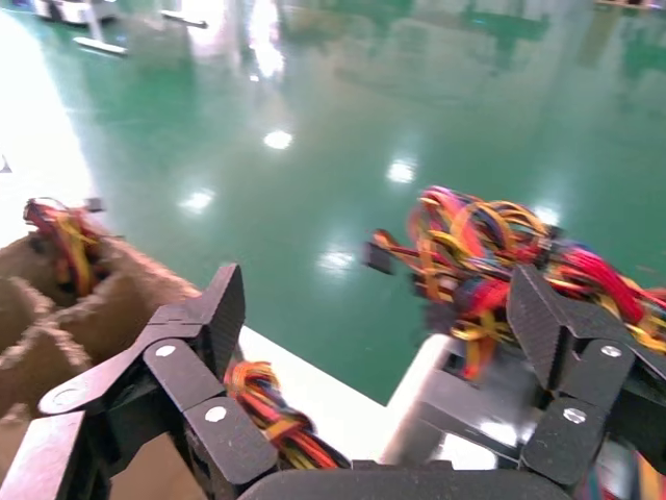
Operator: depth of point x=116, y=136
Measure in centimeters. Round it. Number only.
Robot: 265
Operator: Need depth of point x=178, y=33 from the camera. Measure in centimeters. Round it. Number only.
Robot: 401
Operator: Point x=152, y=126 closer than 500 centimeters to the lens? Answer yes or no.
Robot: yes
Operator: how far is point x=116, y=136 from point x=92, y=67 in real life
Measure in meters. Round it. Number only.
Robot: 1.20
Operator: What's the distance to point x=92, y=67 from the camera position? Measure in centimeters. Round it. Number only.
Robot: 344
